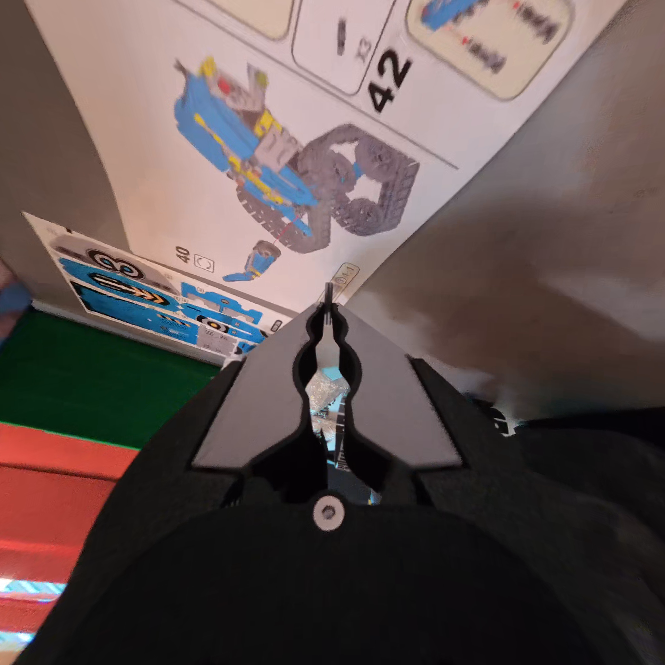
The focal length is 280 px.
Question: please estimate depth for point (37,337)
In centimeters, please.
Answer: Point (37,337) appears at a camera distance of 26.8 cm.

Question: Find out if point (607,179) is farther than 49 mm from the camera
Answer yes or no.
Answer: yes

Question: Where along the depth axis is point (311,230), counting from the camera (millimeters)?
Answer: The camera is separated from point (311,230) by 125 mm.

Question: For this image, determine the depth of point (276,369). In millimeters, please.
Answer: The z-distance from the camera to point (276,369) is 91 mm.

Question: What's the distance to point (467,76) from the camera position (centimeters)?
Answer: Looking through the camera, point (467,76) is about 6.7 cm away.

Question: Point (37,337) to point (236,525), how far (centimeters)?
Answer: A straight line from point (37,337) to point (236,525) would be 34.5 cm long.

